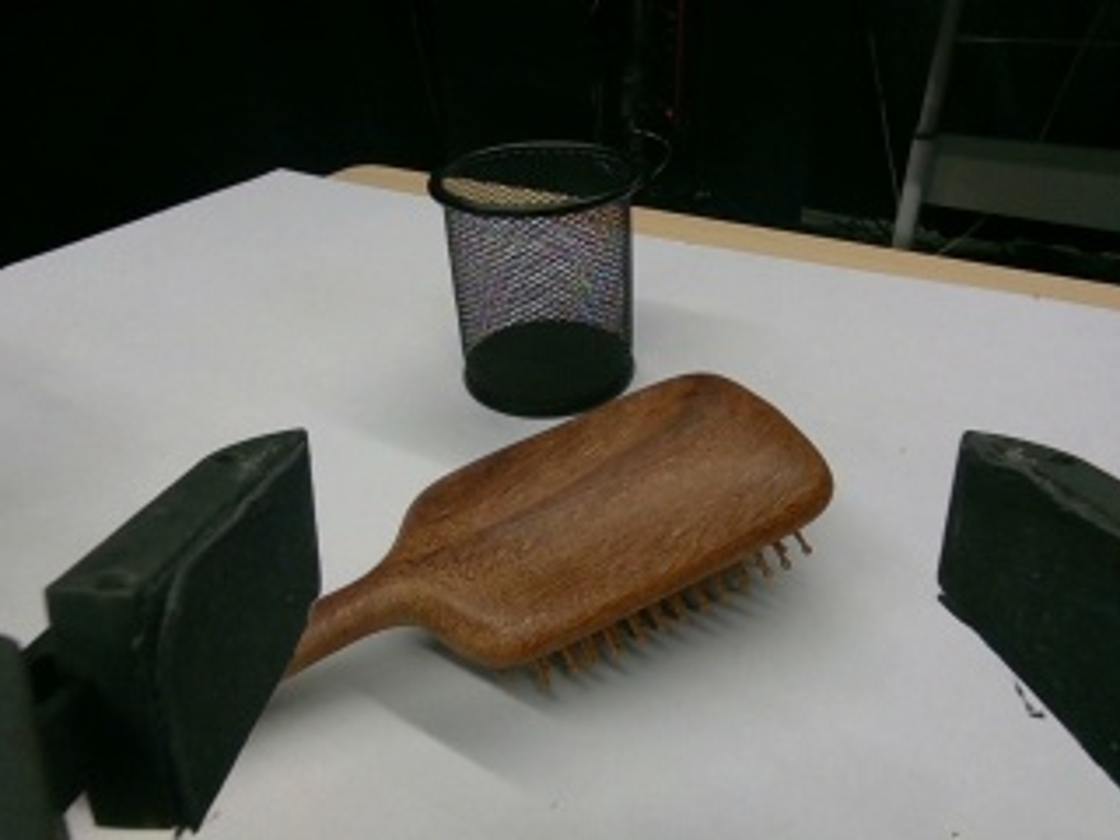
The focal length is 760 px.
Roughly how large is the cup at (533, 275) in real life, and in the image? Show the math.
Physical size ≈ 12.5 cm
Edge pixels: (533, 145), (533, 414)
Apparent size = 414 - 145 = 269 px
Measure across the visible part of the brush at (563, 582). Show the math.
Physical size ≈ 7.3 cm
Edge pixels: (503, 448), (598, 659)
Apparent size = √((598 - 503)² + (659 - 448)²) = 231 px
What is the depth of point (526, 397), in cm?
33.8
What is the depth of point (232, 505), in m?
0.072
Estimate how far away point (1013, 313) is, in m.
0.397
